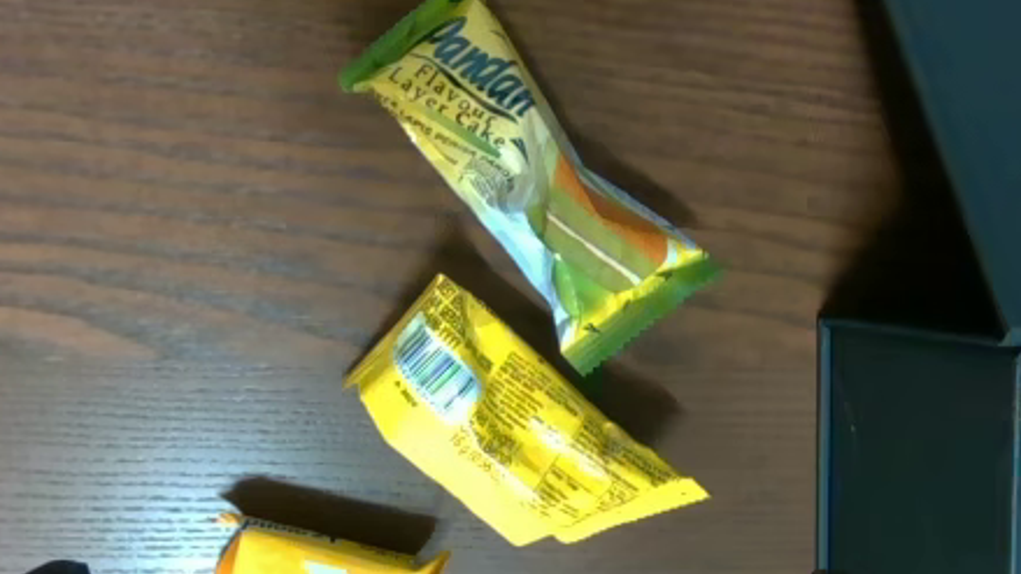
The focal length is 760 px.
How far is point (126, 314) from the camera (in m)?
0.24
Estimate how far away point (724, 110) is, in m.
0.25
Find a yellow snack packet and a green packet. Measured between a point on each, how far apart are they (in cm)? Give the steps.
Yellow snack packet: pixel (473, 405), depth ≈ 22.4 cm
Green packet: pixel (608, 259), depth ≈ 22.1 cm
Difference in the image plane ≈ 5.8 cm
Depth difference = 22.4 − 22.1 = 0.3 cm
Total distance = √(difference in the image plane² + depth difference²) = √(5.8² + 0.3²) = 5.8 cm
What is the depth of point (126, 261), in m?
0.24
